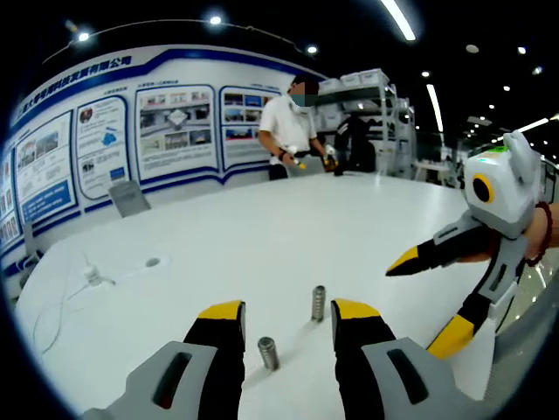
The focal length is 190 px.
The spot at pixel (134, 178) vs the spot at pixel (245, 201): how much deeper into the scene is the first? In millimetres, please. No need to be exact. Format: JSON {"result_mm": 660}
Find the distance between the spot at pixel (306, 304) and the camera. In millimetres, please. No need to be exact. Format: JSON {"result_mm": 242}
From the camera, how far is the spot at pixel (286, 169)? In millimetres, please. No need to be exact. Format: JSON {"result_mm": 1422}
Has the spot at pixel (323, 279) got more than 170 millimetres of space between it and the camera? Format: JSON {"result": true}
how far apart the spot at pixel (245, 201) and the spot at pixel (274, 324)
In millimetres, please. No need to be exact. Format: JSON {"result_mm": 619}
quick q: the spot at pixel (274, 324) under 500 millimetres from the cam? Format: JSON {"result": true}
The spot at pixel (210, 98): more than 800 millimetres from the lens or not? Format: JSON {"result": true}
